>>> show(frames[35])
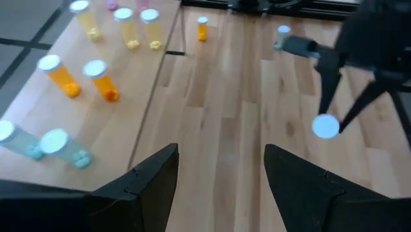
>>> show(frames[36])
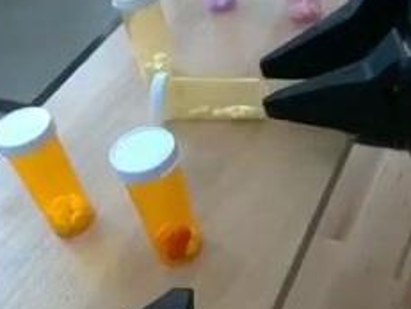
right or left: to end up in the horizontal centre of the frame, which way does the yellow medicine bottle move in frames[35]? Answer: right
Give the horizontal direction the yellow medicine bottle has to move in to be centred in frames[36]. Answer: right
